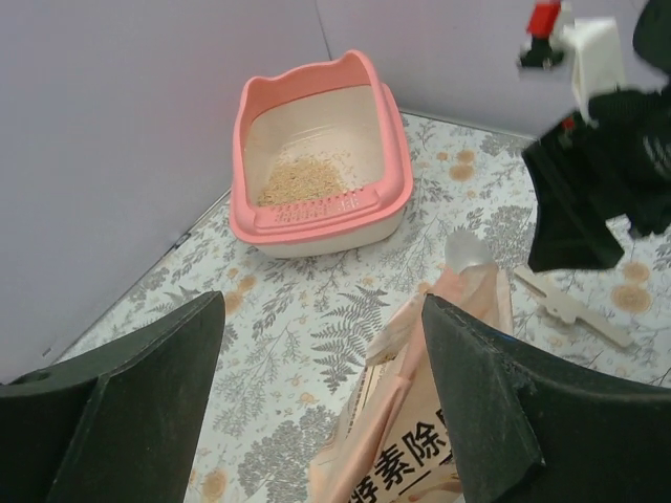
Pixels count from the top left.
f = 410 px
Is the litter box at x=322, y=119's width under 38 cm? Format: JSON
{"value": true}
